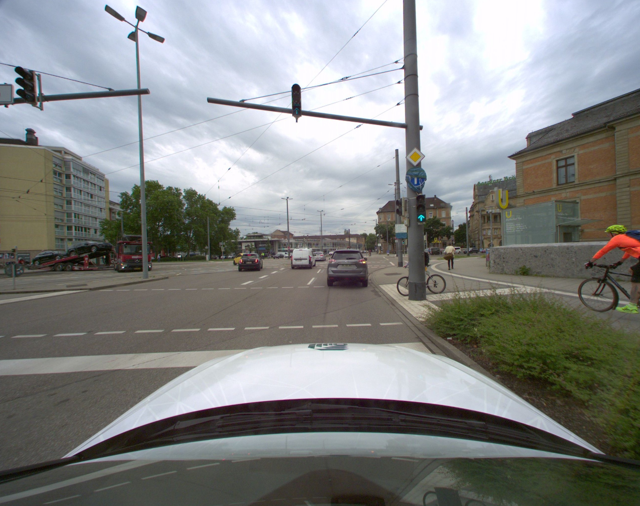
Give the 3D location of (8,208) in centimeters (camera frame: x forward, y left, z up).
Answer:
(4590, 5810, 810)

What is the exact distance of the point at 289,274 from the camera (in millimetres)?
17101

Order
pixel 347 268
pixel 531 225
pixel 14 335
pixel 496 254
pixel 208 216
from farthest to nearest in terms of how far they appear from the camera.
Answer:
pixel 208 216
pixel 531 225
pixel 496 254
pixel 347 268
pixel 14 335

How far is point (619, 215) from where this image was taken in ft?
61.0

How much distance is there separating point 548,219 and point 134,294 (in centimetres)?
2395

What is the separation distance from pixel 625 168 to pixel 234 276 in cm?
3067

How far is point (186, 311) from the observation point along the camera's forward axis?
6.40 m

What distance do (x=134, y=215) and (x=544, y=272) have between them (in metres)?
69.5

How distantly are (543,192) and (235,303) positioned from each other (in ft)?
99.0

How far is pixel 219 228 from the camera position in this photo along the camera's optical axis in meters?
73.1

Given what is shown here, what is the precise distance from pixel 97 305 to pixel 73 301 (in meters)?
1.65

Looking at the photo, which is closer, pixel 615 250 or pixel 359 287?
pixel 615 250

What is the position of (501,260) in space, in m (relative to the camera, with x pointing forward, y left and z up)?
(11.92, -9.11, -0.37)

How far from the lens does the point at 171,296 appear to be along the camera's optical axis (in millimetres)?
8791

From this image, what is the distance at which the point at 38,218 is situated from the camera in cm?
4695

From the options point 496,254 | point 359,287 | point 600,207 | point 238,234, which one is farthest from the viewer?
point 238,234

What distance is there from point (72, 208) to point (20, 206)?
701 cm

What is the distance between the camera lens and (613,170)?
19.3 metres

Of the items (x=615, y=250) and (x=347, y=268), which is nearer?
(x=615, y=250)

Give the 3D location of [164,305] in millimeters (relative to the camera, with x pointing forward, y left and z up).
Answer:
(7416, 4743, -1561)

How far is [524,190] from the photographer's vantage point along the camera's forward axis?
24.7 meters

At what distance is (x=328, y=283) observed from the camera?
1054 centimetres

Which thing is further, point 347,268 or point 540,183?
point 540,183
